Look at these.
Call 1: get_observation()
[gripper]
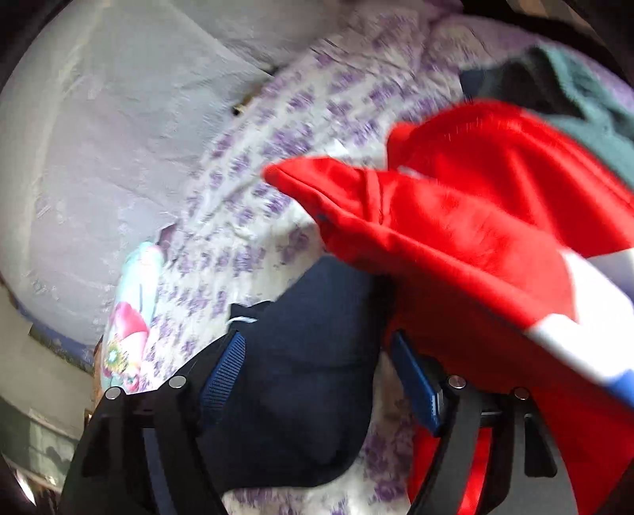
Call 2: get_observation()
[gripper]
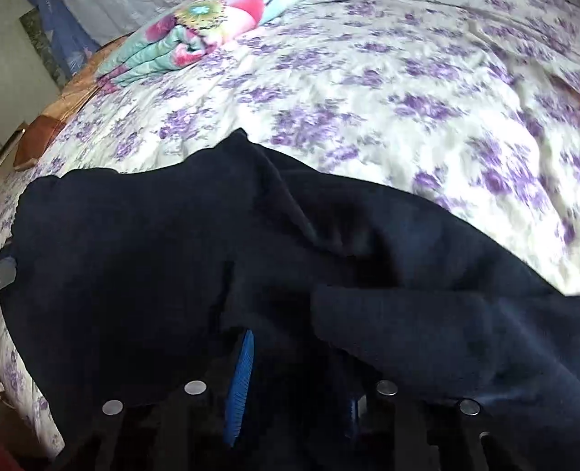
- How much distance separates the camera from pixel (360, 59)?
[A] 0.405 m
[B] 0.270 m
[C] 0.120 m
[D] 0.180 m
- [B]
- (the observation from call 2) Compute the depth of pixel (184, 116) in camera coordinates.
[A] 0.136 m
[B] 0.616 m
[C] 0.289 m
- [C]
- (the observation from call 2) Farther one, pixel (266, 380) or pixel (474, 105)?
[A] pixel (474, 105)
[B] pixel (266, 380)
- [A]
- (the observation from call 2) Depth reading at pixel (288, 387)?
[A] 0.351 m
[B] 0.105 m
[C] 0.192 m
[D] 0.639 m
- [B]
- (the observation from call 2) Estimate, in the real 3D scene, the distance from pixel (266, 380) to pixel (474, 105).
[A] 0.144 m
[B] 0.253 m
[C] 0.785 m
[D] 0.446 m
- [B]
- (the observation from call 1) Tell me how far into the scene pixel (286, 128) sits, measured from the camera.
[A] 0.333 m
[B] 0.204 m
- [A]
